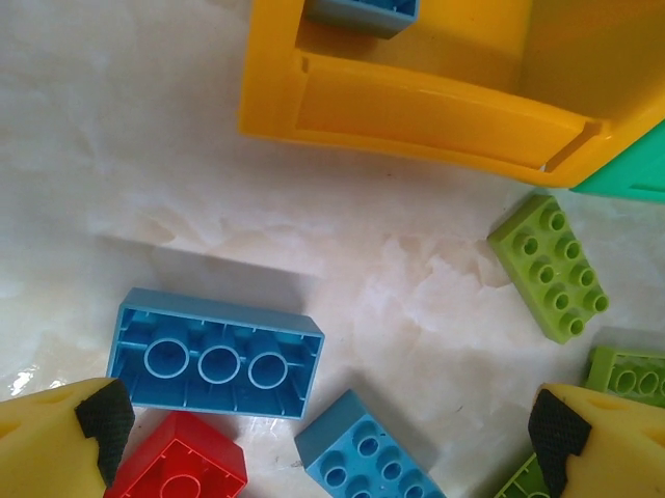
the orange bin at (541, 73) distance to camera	15.2 cm.
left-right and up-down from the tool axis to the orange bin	Right by 7.9 cm / up by 6.6 cm.
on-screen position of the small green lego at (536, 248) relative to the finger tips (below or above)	Above.
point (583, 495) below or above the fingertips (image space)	Below.
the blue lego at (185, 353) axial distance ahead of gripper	3.0 cm.
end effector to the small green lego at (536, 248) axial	8.3 cm.
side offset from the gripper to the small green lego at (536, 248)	Right by 8.6 cm.
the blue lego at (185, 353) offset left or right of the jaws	Left by 4.4 cm.
